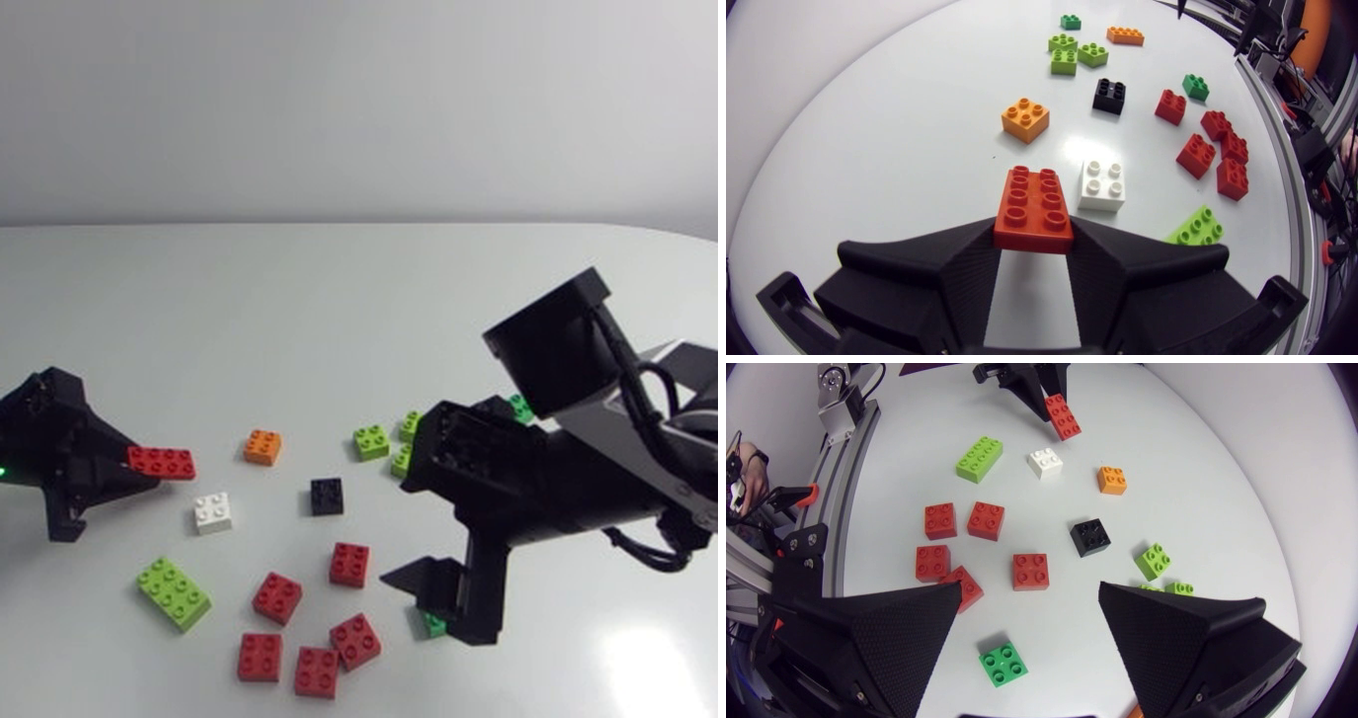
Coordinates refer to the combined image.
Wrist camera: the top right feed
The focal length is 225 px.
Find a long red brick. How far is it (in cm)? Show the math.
Position in the image: (1034, 205)
Edge pixels: (998, 206), (1066, 213)
Apparent size = sqrt((1066 - 998)^2 + (213 - 206)^2) = 68 px
True size ≈ 3.1 cm
Depth = focal length * true size / apparent size = 225 * 3.1 / 68 = 10.3 cm
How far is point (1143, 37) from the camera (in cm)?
31.9
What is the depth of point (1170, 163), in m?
0.181
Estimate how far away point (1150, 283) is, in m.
0.037
